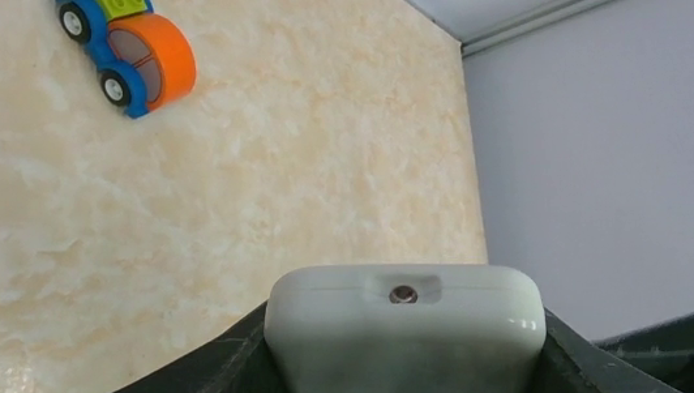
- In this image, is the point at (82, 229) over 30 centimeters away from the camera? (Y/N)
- Y
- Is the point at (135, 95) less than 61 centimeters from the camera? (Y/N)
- Y
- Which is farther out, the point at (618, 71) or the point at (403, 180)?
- The point at (618, 71)
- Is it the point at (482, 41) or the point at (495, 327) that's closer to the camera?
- The point at (495, 327)
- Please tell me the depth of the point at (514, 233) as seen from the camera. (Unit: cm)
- Approx. 92.0 centimeters
